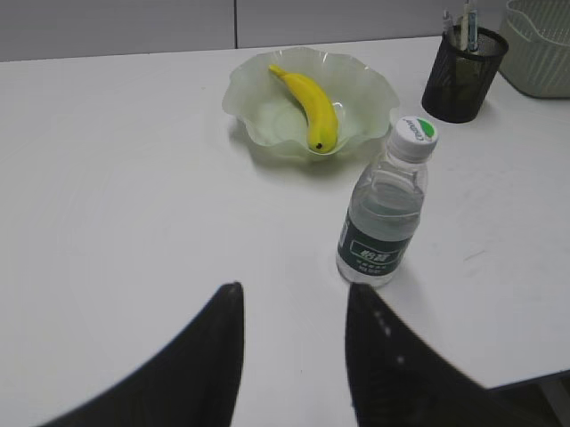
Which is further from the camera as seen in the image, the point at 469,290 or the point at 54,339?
the point at 469,290

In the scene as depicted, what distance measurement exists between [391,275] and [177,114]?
0.349 m

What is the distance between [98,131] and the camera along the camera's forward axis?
0.545 metres

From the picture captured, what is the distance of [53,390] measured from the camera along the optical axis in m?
0.333

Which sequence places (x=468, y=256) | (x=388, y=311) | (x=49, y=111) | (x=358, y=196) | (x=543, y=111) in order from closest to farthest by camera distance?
(x=388, y=311) < (x=358, y=196) < (x=468, y=256) < (x=49, y=111) < (x=543, y=111)

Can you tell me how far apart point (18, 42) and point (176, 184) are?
358mm

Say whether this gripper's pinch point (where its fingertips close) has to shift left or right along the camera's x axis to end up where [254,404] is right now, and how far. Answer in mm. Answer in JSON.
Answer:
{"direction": "left", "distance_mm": 26}

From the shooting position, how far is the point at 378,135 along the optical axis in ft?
1.602

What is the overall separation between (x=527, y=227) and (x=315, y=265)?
0.238 m

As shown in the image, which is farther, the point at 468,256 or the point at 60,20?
the point at 60,20

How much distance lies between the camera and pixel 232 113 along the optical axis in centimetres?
51.0

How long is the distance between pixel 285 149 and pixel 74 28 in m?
0.382

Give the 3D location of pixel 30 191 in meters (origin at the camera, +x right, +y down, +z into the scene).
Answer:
(-0.271, -0.006, 0.471)

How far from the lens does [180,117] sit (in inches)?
22.52

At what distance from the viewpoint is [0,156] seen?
0.506m

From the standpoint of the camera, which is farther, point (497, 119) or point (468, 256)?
point (497, 119)

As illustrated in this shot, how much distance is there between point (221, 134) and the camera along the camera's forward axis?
1.809 feet

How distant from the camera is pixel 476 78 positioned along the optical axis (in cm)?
54.9

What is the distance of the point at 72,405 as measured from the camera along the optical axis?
1.073 ft

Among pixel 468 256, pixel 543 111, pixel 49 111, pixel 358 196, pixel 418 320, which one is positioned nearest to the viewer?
pixel 358 196

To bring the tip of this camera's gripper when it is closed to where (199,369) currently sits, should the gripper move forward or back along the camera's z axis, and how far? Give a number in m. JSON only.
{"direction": "back", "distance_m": 0.043}

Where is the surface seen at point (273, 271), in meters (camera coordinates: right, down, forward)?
(-0.011, 0.071, 0.415)

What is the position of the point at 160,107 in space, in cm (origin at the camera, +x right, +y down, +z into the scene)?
(-16.6, -12.0, 58.7)

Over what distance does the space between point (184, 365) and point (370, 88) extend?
1.766 ft

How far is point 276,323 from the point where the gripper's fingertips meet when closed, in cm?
27.0

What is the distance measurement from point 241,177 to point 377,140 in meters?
0.183

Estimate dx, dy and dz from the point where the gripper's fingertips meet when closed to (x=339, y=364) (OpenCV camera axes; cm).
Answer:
(4.2, 10.1, 23.8)
